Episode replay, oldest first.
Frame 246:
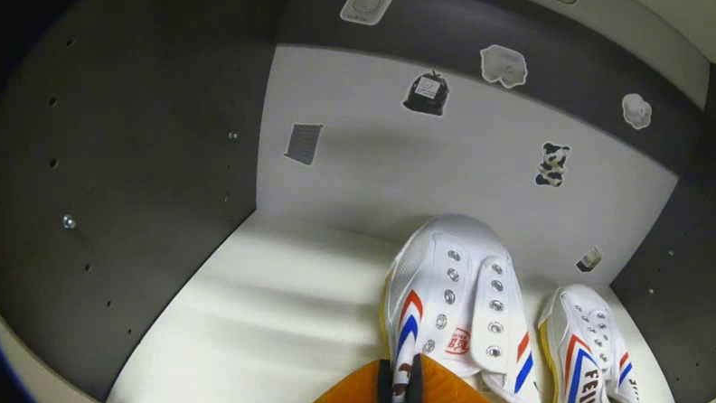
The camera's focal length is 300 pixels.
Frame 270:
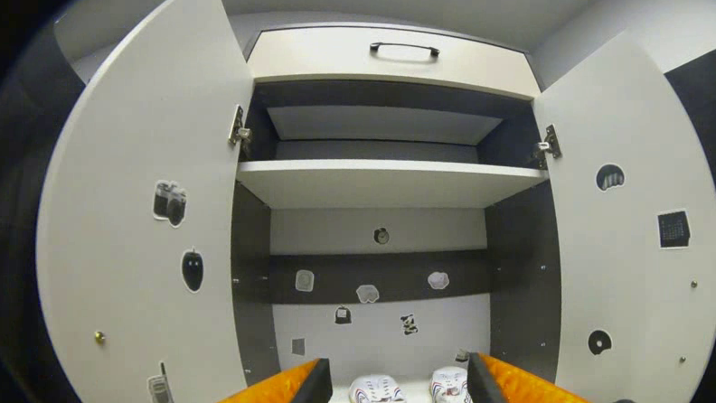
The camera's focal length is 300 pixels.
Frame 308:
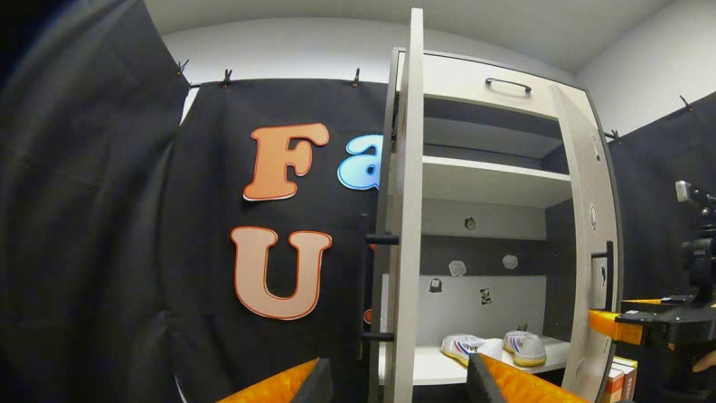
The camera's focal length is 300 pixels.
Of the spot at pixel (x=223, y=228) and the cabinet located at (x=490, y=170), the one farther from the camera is the spot at pixel (x=223, y=228).
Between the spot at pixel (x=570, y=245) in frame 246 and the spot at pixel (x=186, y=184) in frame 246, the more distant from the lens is the spot at pixel (x=570, y=245) in frame 246.
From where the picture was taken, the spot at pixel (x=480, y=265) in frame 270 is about 0.61 m away.
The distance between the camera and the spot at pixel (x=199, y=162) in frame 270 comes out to 0.27 m.
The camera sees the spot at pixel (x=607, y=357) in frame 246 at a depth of 0.13 m.
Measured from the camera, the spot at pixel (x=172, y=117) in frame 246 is 0.15 m away.
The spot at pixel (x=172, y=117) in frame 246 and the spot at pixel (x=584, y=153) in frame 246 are 0.35 m apart.
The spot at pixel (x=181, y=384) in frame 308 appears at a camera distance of 0.54 m.
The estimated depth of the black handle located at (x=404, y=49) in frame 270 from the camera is 0.40 m.
